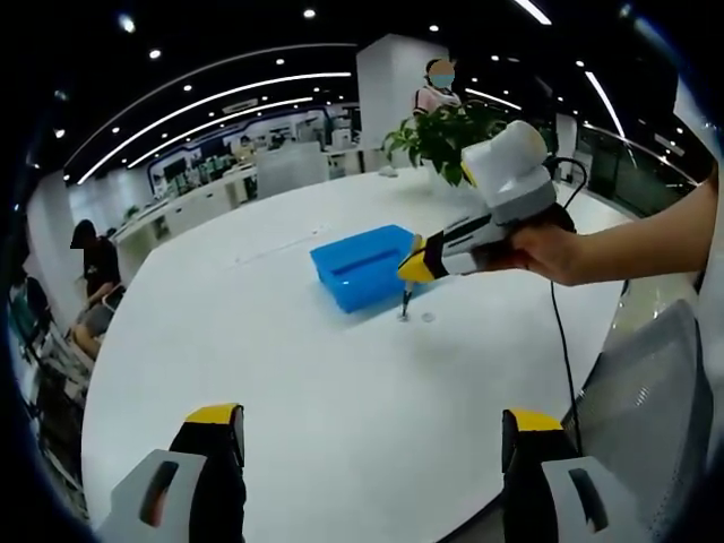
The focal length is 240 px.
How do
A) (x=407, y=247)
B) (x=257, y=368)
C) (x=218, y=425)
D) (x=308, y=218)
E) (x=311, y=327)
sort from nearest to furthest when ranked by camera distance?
(x=218, y=425)
(x=257, y=368)
(x=311, y=327)
(x=407, y=247)
(x=308, y=218)

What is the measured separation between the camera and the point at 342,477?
0.17 metres

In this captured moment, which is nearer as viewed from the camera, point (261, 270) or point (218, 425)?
point (218, 425)

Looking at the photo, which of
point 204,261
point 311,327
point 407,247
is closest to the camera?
point 311,327

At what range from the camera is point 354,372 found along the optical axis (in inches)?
10.30

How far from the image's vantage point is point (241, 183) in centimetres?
262.4

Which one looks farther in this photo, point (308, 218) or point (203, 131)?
point (203, 131)

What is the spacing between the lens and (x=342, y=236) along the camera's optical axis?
0.53m

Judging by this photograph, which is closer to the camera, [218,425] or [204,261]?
[218,425]

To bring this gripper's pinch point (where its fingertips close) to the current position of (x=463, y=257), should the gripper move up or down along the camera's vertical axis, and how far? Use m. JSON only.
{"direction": "up", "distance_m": 0.089}

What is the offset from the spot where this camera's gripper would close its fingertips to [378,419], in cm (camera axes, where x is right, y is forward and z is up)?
(0.1, 10.0, -7.0)

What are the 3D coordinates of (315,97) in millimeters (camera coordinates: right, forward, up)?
(-1263, 3741, 4123)

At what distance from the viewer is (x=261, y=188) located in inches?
50.86

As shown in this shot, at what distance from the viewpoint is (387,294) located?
0.36 m

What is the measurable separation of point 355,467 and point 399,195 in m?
0.76

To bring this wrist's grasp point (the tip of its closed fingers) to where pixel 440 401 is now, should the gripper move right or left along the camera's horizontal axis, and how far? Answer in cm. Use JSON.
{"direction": "right", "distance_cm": 6.6}

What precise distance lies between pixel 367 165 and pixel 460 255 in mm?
3256

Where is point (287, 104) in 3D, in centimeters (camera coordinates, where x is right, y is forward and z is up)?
(-179.2, 359.3, 387.2)

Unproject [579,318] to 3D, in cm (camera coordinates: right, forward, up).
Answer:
(33.4, 28.1, -4.4)

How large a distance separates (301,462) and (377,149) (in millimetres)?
3070

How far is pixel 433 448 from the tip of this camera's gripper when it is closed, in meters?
0.12

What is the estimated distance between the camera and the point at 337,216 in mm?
634

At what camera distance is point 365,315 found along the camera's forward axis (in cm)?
33.3

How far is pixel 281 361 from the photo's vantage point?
277 millimetres

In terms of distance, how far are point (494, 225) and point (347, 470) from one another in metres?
0.26

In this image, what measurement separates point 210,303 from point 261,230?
0.32 meters

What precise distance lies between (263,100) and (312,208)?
4874mm
